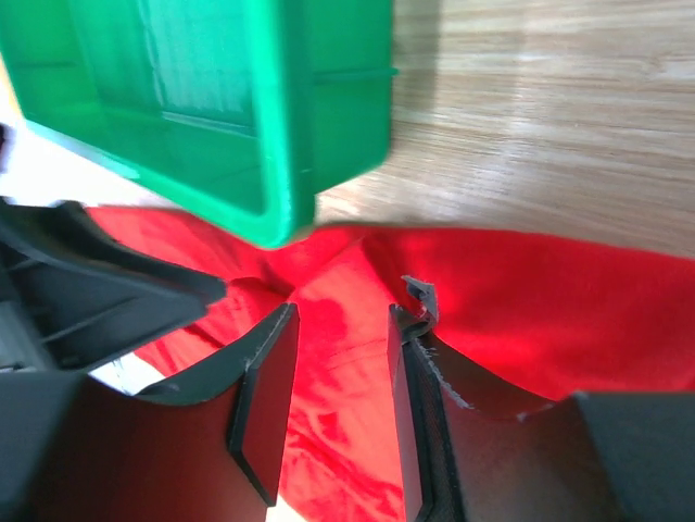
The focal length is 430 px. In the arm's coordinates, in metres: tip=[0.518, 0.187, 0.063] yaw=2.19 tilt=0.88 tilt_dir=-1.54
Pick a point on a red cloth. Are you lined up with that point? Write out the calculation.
Red cloth: pixel (563, 315)
Spot straight below the gripper: (393, 285)
Offset right in the image ≈ 0.061 m
Offset up in the image ≈ 0.012 m, ignoring height (the point only appears below the landing spot because of the viewpoint)
Image right, in the arm's axes = (cos(yaw), sin(yaw)) = (cos(2.19), sin(2.19)) = (-0.580, 0.814)
Image up, in the arm's axes = (-sin(yaw), cos(yaw)) = (-0.814, -0.580)
Move = offset right * image right + offset up * image up = 0.061 * (-0.580, 0.814) + 0.012 * (-0.814, -0.580) = (-0.045, 0.043) m
New position = tip + move = (0.518, 0.187) + (-0.045, 0.043) = (0.473, 0.230) m
Length of the move = sqrt((-0.045)^2 + 0.043^2) = 0.062 m
Lined up (within 0.02 m)? 0.062 >= 0.02, so no
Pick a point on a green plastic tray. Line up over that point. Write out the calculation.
Green plastic tray: pixel (237, 108)
Spot straight below the gripper: (393, 285)
Offset right in the image ≈ -0.118 m
Offset up in the image ≈ 0.058 m
Image right, in the arm's axes = (cos(yaw), sin(yaw)) = (cos(2.19), sin(2.19)) = (-0.580, 0.814)
Image up, in the arm's axes = (-sin(yaw), cos(yaw)) = (-0.814, -0.580)
Move = offset right * image right + offset up * image up = -0.118 * (-0.580, 0.814) + 0.058 * (-0.814, -0.580) = (0.021, -0.130) m
New position = tip + move = (0.518, 0.187) + (0.021, -0.130) = (0.539, 0.057) m
Length of the move = sqrt(0.021^2 + (-0.130)^2) = 0.132 m
Lined up before moving (within 0.02 m)? 0.132 >= 0.02, so no
